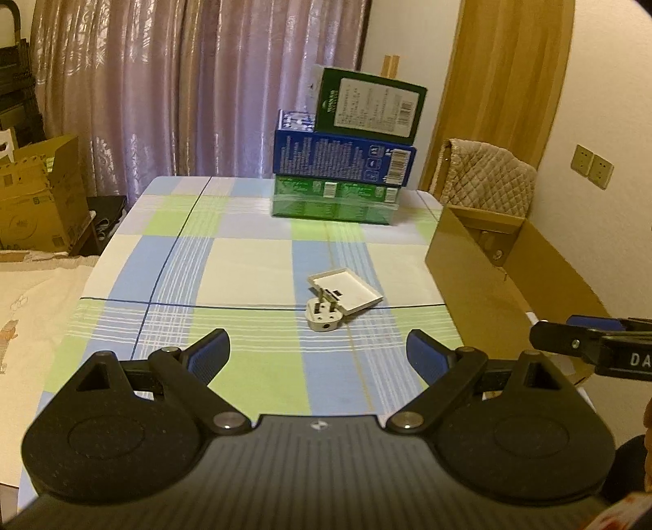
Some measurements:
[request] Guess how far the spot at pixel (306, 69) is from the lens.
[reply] about 50.0 inches
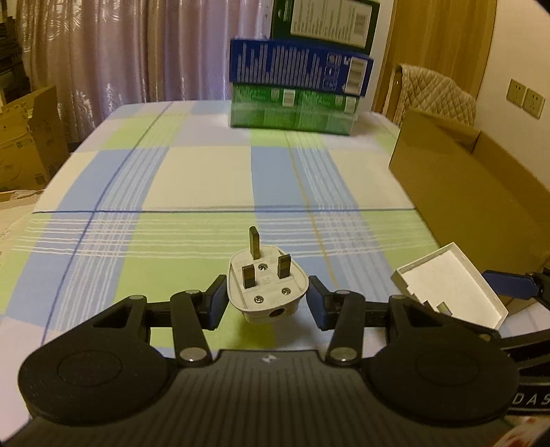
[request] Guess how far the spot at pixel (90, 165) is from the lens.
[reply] about 14.3 inches
